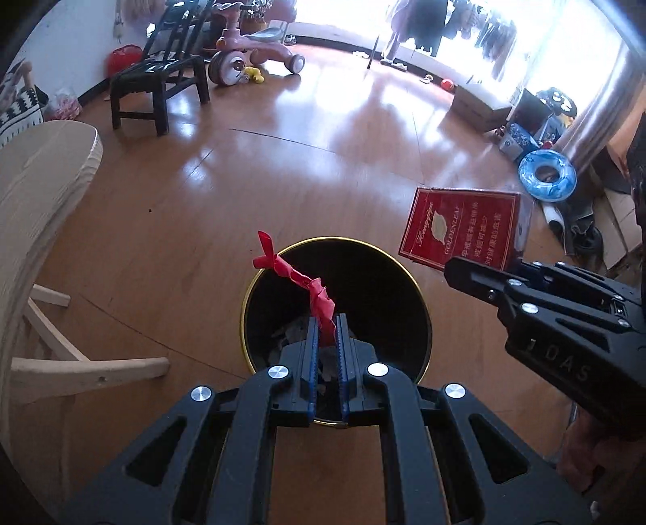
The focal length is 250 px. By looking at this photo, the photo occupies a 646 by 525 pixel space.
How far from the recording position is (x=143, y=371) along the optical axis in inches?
12.78

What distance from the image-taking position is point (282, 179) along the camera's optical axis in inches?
29.66

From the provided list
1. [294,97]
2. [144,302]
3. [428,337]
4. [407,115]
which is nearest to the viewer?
[428,337]

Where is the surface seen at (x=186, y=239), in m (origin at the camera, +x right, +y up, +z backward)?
(-0.361, 0.056, -0.578)

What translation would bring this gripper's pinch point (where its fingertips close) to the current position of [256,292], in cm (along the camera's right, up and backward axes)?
(-8.4, -0.5, -17.1)

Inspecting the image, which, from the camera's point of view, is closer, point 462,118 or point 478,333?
point 478,333

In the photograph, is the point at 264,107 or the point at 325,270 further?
the point at 264,107

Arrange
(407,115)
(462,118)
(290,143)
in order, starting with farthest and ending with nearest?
(462,118) → (407,115) → (290,143)

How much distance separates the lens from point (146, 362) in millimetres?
344

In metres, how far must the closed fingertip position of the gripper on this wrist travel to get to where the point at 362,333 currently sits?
0.368

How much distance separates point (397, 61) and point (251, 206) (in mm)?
2747

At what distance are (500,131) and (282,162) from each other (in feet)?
6.963

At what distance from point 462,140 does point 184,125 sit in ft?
5.287

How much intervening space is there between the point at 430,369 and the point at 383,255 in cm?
37.9

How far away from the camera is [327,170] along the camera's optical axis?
0.818 meters

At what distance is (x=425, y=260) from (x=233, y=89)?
143.7 cm

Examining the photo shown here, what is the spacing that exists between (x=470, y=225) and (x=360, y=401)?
0.116 metres

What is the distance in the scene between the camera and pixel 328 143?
909mm

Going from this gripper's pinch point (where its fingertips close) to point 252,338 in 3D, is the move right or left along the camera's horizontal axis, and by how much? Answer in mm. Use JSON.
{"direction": "left", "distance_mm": 90}

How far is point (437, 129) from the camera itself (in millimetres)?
1288

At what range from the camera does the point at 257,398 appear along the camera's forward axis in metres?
0.064

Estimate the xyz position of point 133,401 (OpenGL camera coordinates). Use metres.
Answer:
(-0.418, -0.306, -0.354)

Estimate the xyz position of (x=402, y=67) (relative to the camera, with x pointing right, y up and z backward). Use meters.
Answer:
(0.860, 2.113, -1.997)

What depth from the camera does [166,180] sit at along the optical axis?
0.662m

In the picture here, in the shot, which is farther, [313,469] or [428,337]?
[313,469]

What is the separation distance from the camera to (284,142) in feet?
2.813

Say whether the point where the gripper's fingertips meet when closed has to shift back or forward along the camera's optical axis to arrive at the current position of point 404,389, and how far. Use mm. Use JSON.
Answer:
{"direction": "back", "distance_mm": 64}
